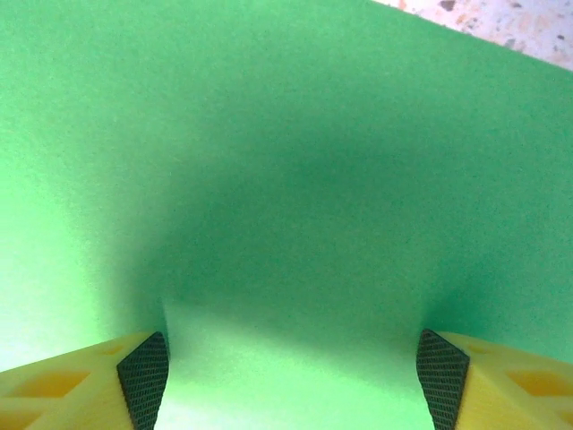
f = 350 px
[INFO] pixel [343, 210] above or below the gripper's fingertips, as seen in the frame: Above.
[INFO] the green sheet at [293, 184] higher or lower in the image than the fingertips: Higher.
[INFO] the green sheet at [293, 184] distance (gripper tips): 44 mm.
